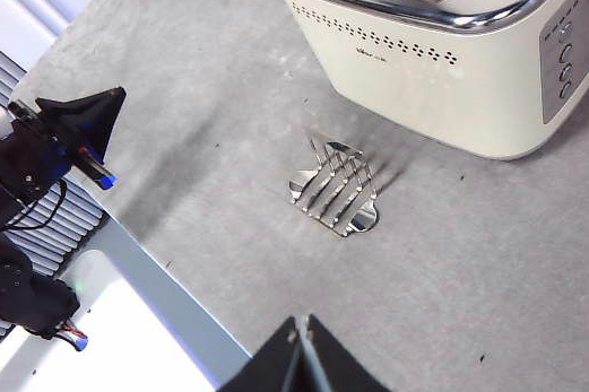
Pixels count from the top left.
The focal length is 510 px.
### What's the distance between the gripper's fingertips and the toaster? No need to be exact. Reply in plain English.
From the end effector fingertips to the toaster it is 28 cm.

